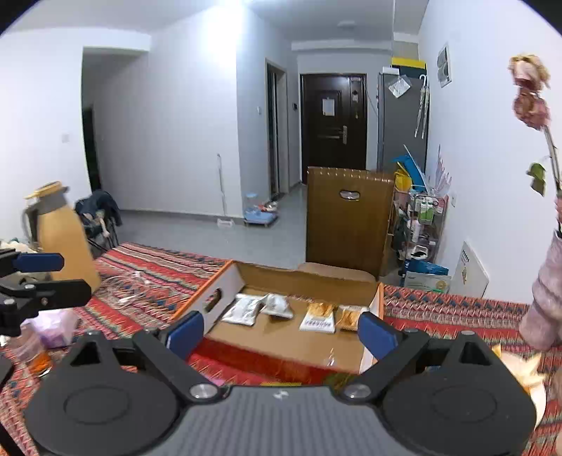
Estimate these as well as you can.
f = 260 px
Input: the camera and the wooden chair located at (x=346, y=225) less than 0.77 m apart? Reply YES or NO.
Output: NO
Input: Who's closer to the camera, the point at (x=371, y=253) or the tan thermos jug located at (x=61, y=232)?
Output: Out of the point at (x=371, y=253) and the tan thermos jug located at (x=61, y=232), closest to the camera is the tan thermos jug located at (x=61, y=232).
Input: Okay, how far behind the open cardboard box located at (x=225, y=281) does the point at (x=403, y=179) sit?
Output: How much farther the point at (x=403, y=179) is than the open cardboard box located at (x=225, y=281) from the camera: 1.717 m.
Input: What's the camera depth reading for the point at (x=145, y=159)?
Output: The point at (x=145, y=159) is at a depth of 3.125 m.
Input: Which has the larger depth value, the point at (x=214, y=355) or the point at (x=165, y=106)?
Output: Of the point at (x=214, y=355) and the point at (x=165, y=106), the more remote from the camera is the point at (x=165, y=106).
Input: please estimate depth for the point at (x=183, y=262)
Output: Relative to the camera, the point at (x=183, y=262) sits at a depth of 0.727 m.
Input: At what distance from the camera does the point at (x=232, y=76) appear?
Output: In camera coordinates, the point at (x=232, y=76) has a depth of 2.288 m.
